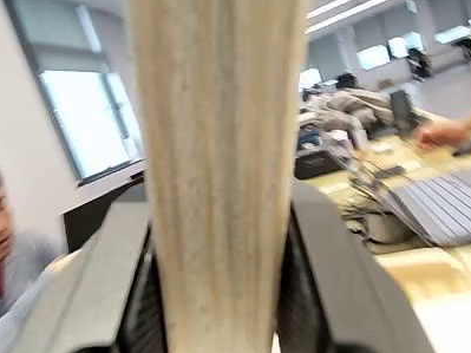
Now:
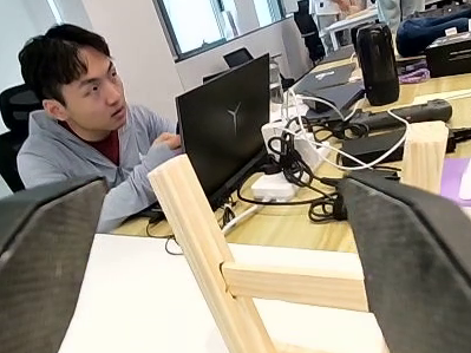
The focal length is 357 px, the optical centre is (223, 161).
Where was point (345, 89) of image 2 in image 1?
hidden
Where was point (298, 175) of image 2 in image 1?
hidden
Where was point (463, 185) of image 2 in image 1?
hidden
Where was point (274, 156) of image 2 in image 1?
hidden
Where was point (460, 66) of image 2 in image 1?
[317, 172]
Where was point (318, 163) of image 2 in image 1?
hidden
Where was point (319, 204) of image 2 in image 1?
hidden
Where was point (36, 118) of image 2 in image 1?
out of view
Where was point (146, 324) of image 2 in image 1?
out of view
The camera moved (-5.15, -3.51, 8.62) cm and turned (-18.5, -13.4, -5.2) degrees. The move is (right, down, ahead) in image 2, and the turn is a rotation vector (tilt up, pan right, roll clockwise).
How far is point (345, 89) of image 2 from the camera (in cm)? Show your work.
Same point in image 1: hidden, so can't triangulate
Depth by eye ≈ 118.2 cm
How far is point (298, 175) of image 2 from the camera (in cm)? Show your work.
Same point in image 1: hidden, so can't triangulate
Depth by eye ≈ 67.8 cm
